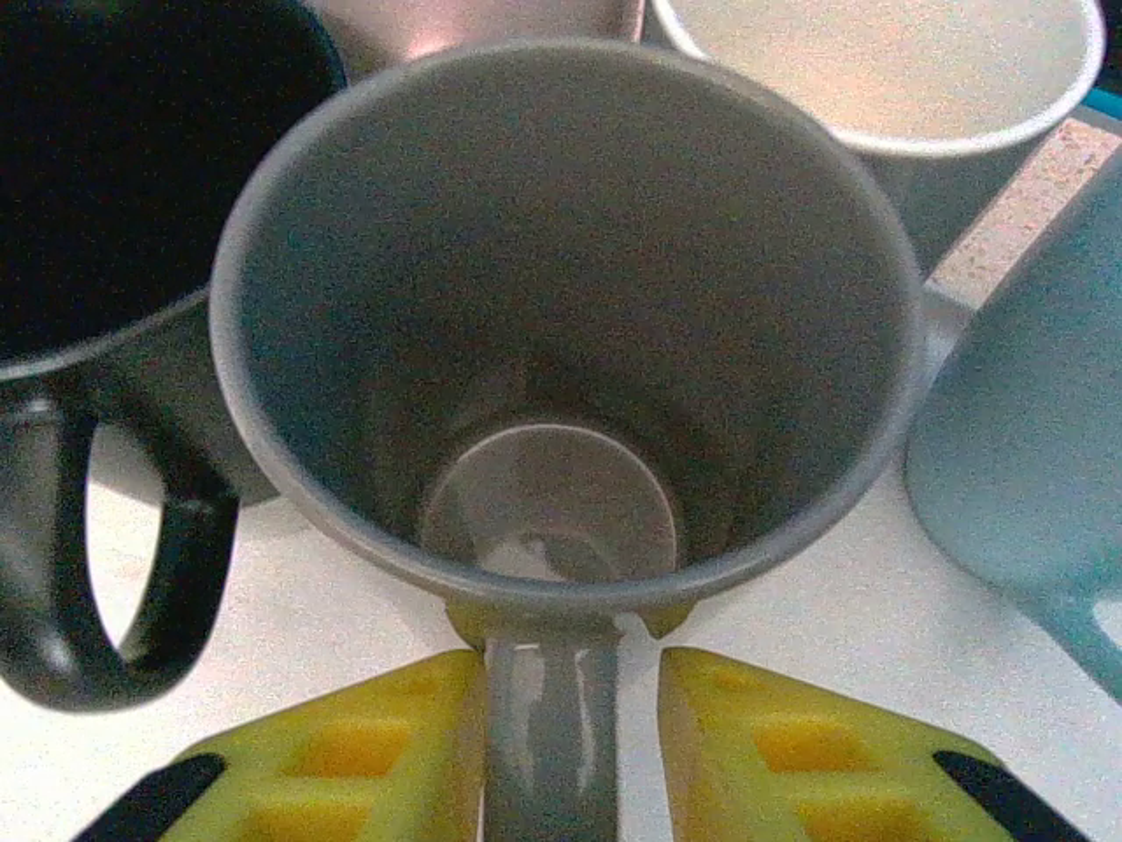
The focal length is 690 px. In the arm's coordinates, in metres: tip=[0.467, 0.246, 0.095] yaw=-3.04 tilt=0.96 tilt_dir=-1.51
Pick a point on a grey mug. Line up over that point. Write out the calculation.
Grey mug: at (561, 316)
Where the gripper would land: (573, 683)
Offset right in the image ~ -0.001 m
Offset up in the image ~ 0.066 m
Image right, in the arm's axes = (cos(yaw), sin(yaw)) = (cos(-3.04), sin(-3.04)) = (-0.995, -0.101)
Image up, in the arm's axes = (-sin(yaw), cos(yaw)) = (0.101, -0.995)
Move = offset right * image right + offset up * image up = -0.001 * (-0.995, -0.101) + 0.066 * (0.101, -0.995) = (0.008, -0.066) m
New position = tip + move = (0.467, 0.246) + (0.008, -0.066) = (0.475, 0.180) m
Length of the move = sqrt(0.008**2 + (-0.066)**2) = 0.066 m
Lined up already (within 0.02 m)? 0.066 >= 0.02, so no
